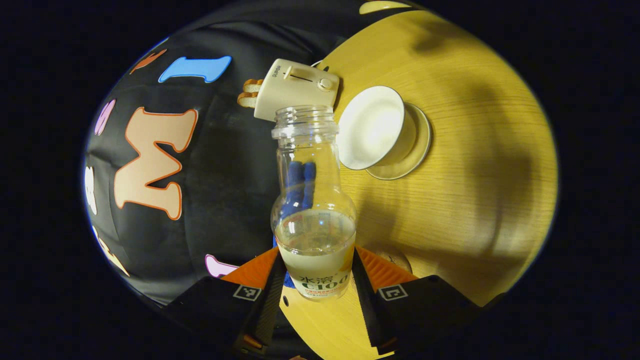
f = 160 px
<question>What is the depth value of the point at 310,291, in mm?</question>
<answer>around 102mm</answer>
<question>Please compute the straight-line distance between the point at 423,153 and the point at 344,144. Give it in mm.</question>
<answer>around 73mm</answer>
<question>Which is the more distant of the point at 378,132 and the point at 236,253?</question>
<answer>the point at 236,253</answer>
<question>Estimate the distance that separates the point at 378,132 and the point at 259,83. Give it in mm.</question>
<answer>around 307mm</answer>
